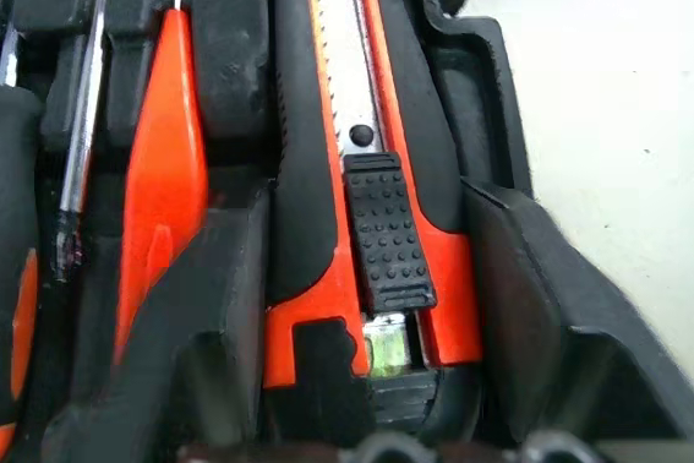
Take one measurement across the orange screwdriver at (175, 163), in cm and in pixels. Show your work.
Actual size ≈ 1.5 cm
Endpoints: (131, 160), (206, 166)
Apparent size = √((206 − 131)² + (166 − 160)²) = 75 px
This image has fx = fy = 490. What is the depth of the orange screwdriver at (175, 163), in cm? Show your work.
Distance = focal length × actual size / apparent size = 490 × 1.5 / 75 = 9.8 cm
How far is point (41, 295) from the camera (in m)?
0.095
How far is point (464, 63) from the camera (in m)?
0.107
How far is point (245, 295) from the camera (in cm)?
6.9
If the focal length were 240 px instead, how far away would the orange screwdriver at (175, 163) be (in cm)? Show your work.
Distance = focal length × actual size / apparent size = 240 × 1.5 / 75 = 4.8 cm
